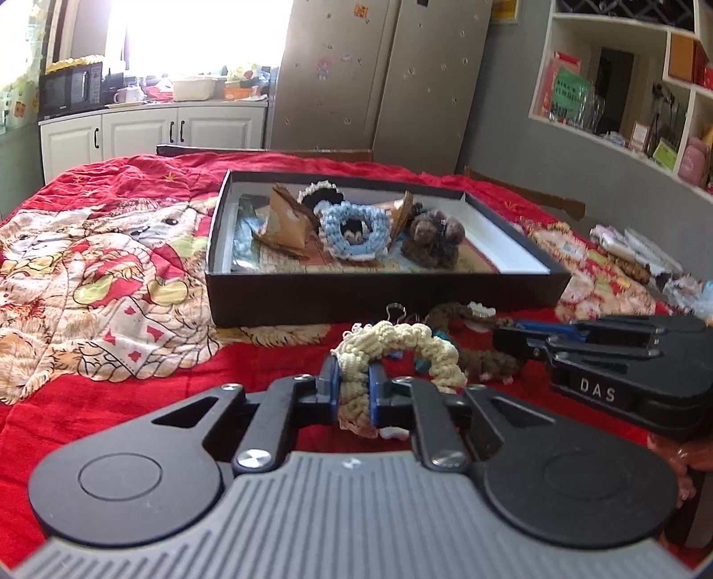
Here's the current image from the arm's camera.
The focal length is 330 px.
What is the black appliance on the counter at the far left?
It looks like a microwave oven.
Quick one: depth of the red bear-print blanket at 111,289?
0.198 metres.
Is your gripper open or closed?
Partly closed, around something cream.
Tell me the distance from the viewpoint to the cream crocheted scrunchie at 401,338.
0.156 metres.
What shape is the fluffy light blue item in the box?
It is shaped like a ring.
